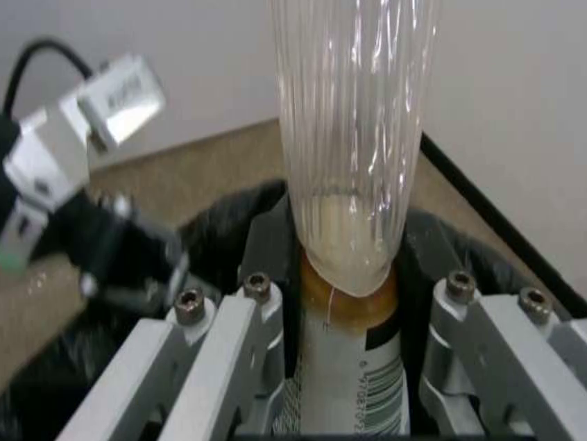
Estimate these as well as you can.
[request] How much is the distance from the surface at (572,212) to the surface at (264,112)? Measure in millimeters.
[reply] approx. 911 millimeters
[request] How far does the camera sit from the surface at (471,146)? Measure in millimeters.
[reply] approx. 1090 millimeters
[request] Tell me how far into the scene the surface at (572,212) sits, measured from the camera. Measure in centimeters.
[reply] approx. 92.2 centimeters
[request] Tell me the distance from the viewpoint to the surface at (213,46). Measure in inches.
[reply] approx. 29.5 inches
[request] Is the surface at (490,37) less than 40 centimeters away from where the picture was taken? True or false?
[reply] false
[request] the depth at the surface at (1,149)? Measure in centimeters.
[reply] approx. 15.8 centimeters
